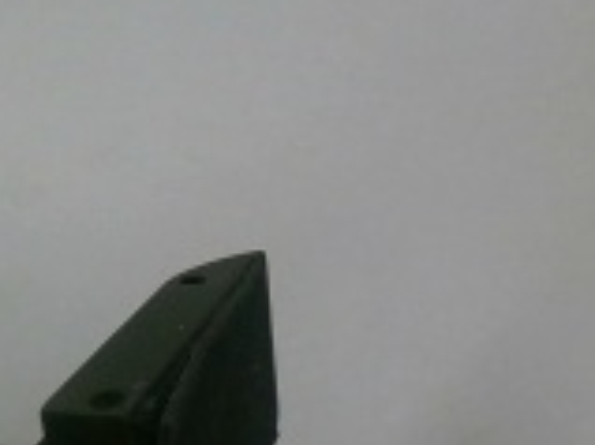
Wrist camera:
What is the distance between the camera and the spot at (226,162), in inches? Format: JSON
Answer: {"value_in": 8.4}
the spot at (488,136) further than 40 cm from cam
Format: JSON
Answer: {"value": false}
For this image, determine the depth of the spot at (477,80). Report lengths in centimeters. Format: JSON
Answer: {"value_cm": 24.3}
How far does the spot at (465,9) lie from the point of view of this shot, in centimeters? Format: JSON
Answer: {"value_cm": 27.0}
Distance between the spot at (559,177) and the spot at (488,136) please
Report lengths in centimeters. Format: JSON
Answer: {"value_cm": 2.4}
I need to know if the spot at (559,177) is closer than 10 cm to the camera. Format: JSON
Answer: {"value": false}
